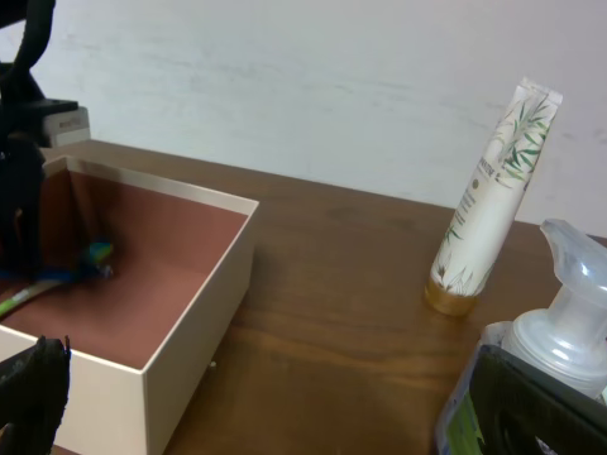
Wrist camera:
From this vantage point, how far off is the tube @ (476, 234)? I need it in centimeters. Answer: I'd say 33.5 centimeters.
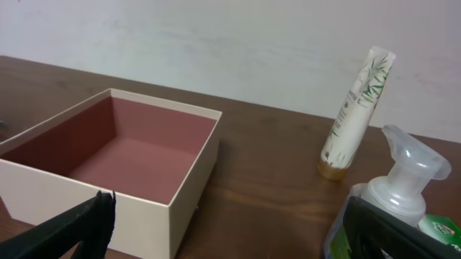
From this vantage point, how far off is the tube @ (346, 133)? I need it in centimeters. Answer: I'd say 33.5 centimeters.
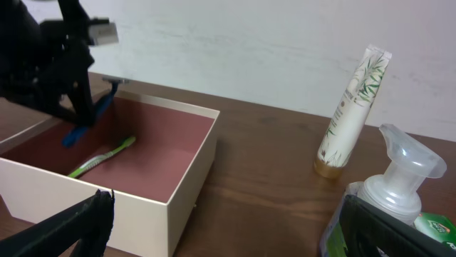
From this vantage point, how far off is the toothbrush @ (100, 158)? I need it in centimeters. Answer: I'd say 34.8 centimeters.
